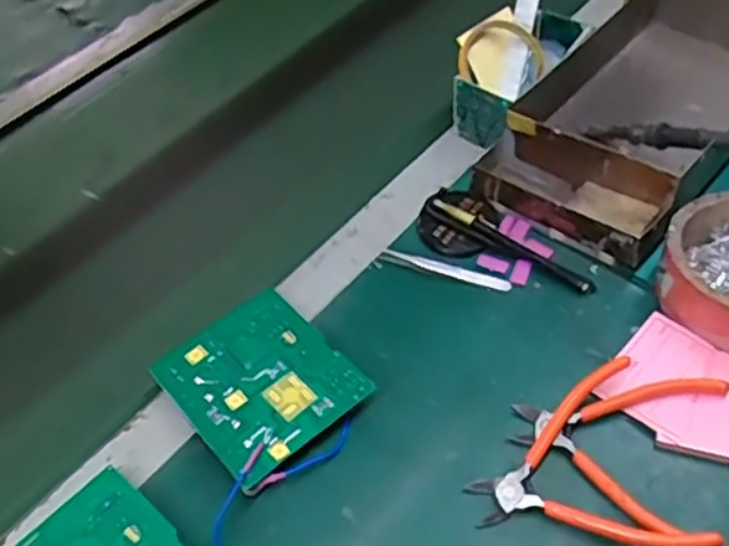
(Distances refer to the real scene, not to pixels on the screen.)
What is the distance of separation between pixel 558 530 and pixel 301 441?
0.178m

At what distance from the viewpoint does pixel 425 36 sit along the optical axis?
74.3cm

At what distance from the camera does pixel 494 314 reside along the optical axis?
1.982ft

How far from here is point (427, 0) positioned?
743 mm

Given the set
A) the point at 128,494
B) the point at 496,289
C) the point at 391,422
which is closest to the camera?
the point at 128,494

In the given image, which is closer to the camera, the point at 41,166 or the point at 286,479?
the point at 286,479

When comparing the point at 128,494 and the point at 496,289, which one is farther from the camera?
the point at 496,289

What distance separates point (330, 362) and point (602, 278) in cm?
23.0

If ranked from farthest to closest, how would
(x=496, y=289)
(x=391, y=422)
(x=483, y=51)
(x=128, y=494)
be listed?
(x=483, y=51), (x=496, y=289), (x=391, y=422), (x=128, y=494)

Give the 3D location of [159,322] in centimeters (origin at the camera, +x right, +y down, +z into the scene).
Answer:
(-20.1, 4.8, 74.7)

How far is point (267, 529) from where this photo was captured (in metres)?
0.504

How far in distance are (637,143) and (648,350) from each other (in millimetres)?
202

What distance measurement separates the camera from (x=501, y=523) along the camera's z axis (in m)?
0.493

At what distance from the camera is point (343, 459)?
0.531m

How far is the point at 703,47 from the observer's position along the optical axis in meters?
0.764

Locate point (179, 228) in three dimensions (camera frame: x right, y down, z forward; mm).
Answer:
(-180, -43, 742)

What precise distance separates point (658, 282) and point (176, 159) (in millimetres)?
450

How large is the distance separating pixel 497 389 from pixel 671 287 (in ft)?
0.481

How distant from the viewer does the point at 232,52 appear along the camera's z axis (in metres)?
0.959

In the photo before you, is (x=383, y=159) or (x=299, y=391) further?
(x=383, y=159)

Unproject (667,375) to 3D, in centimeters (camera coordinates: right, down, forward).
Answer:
(21.7, 7.4, 54.8)

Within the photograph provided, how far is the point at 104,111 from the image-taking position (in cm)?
82.3

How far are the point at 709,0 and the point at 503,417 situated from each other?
49.6 centimetres
